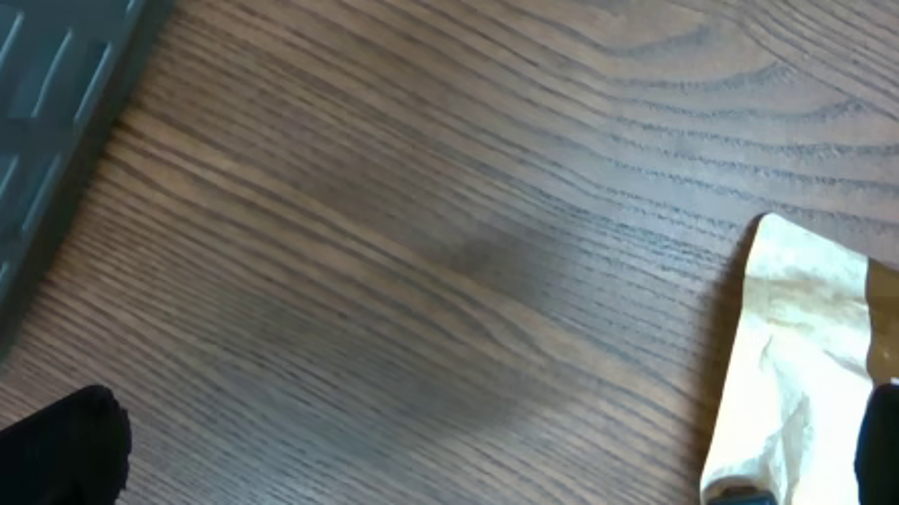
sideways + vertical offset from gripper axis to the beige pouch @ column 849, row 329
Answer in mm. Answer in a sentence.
The sideways and vertical offset from the gripper's axis to the beige pouch @ column 849, row 329 is 128 millimeters to the right and 70 millimeters down.
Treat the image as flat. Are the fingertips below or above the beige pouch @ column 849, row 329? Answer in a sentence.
The fingertips appear below the beige pouch @ column 849, row 329 in the image.
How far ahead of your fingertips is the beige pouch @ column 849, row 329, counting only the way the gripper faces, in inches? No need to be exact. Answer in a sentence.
For the fingertips to be even with the beige pouch @ column 849, row 329, the arm must advance 4 inches.
